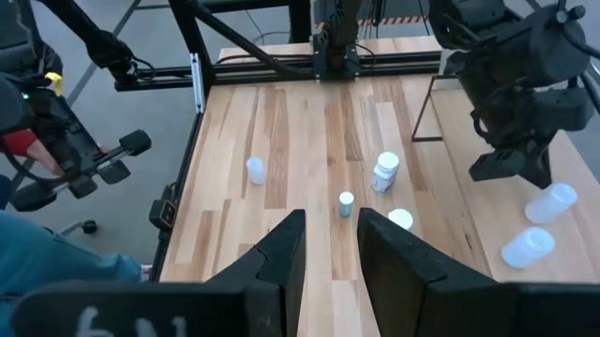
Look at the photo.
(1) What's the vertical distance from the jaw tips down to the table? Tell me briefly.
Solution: To bring its tips level with the table, the hand must descend 46 cm.
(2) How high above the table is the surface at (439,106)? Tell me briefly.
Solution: The surface at (439,106) is 15 cm above the table.
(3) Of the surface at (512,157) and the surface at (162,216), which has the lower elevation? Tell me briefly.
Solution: Of the surface at (512,157) and the surface at (162,216), the surface at (162,216) is lower.
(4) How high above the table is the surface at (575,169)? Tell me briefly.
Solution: Relative to the table, the height of the surface at (575,169) is 15 cm.
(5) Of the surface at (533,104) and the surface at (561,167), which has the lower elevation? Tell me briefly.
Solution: The one that's lower is the surface at (561,167).
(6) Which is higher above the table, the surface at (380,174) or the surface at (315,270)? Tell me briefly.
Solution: Of the surface at (380,174) and the surface at (315,270), the surface at (380,174) is higher.
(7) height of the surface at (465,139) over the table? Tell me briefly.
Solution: Relative to the table, the height of the surface at (465,139) is 15 cm.
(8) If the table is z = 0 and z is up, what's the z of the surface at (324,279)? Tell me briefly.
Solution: Relative to the table, the height of the surface at (324,279) is 0 cm.
